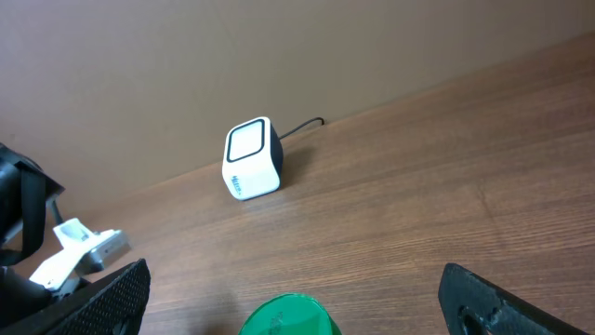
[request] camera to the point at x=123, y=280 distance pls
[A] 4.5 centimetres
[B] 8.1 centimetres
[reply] [B] 8.1 centimetres
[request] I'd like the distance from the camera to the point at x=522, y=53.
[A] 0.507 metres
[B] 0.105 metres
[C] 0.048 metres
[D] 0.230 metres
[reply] [A] 0.507 metres
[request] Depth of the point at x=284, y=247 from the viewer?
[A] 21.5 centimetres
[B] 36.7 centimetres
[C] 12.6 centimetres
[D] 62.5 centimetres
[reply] [B] 36.7 centimetres
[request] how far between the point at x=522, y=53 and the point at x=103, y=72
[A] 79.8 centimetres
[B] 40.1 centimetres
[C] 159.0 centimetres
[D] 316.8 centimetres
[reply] [A] 79.8 centimetres
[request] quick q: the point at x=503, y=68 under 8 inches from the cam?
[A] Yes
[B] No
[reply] [B] No
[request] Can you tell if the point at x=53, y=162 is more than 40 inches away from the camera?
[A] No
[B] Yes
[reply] [A] No
